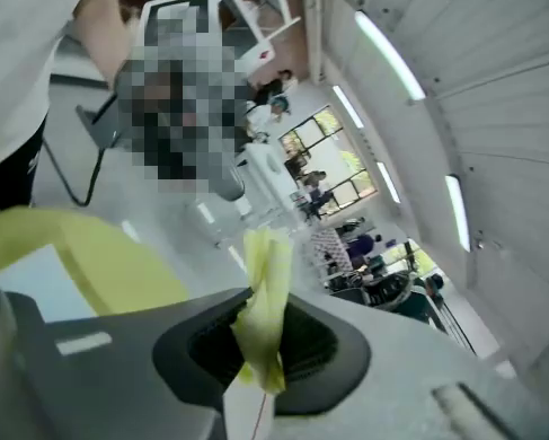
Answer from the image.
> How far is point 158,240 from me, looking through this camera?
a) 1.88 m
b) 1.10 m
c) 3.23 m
b)
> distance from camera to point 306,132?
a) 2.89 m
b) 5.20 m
b)
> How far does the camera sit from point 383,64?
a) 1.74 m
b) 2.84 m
a)
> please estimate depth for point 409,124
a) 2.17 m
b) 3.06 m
a)
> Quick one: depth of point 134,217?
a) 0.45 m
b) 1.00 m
b)
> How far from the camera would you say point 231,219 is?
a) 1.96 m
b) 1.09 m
a)
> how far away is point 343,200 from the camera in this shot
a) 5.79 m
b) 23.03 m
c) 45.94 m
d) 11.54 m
a)
